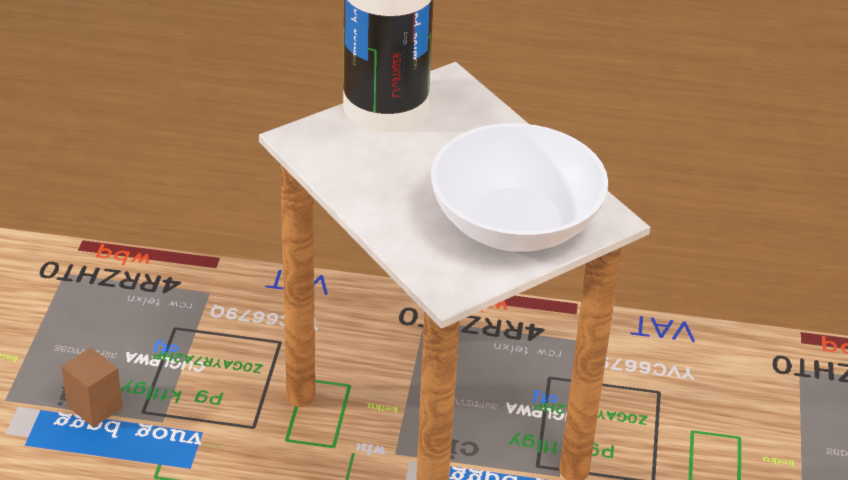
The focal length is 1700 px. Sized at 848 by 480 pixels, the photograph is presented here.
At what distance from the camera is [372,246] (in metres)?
1.052

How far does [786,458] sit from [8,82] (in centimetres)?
192.9

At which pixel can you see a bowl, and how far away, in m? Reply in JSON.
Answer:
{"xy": [518, 185], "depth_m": 1.095}

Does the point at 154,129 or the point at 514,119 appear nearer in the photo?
the point at 514,119

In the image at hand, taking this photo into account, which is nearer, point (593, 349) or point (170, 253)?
point (593, 349)

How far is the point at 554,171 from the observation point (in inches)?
42.95

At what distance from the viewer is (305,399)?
50.20 inches

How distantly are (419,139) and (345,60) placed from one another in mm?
72

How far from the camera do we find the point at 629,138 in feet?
9.220

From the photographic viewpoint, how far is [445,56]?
2.971 metres

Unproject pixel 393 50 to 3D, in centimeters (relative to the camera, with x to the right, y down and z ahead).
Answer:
(-2.0, -12.2, 109.8)

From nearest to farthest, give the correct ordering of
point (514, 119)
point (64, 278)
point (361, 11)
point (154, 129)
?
point (361, 11) → point (514, 119) → point (64, 278) → point (154, 129)

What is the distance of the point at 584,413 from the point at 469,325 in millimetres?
191

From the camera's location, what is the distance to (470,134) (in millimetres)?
1083

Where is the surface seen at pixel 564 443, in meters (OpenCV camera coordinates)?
(0.100, 0.145, 1.217)

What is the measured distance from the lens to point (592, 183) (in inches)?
42.01

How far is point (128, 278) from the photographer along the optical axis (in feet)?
4.529

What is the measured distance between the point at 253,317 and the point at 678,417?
0.342 metres
